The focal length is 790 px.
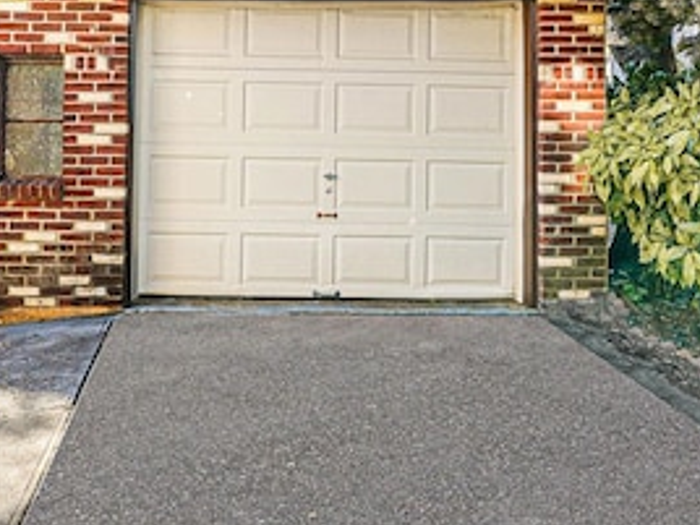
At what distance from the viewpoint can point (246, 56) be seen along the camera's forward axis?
5329mm

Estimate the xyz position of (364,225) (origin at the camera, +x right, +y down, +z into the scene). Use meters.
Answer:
(0.08, -0.28, 5.64)

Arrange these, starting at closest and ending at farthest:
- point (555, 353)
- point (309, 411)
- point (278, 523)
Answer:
point (278, 523) < point (309, 411) < point (555, 353)

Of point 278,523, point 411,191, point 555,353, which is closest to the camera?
point 278,523

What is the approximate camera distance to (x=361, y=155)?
5549 millimetres

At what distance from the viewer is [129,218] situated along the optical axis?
527 cm

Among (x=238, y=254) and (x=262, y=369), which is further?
(x=238, y=254)

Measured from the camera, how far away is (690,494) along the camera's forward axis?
10.6 ft

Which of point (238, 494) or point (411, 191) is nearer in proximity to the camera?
point (238, 494)

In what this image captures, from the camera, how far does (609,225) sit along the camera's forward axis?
578 centimetres

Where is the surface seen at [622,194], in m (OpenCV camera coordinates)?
(1.66, -0.45, 5.11)

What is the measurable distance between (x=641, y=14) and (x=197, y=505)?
13.7ft

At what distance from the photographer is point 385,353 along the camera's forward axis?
4.67 metres

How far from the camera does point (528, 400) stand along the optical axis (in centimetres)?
406

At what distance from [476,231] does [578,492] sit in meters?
2.76

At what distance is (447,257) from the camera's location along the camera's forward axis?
5753 mm

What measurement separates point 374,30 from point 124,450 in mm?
3376

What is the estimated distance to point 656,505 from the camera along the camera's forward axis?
314 centimetres

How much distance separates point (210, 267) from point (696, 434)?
10.3 feet

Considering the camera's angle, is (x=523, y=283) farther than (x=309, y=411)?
Yes

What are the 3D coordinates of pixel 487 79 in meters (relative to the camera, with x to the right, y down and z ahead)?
(0.95, -1.30, 5.57)

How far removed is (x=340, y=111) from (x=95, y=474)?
316 cm

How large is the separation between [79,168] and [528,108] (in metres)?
3.09
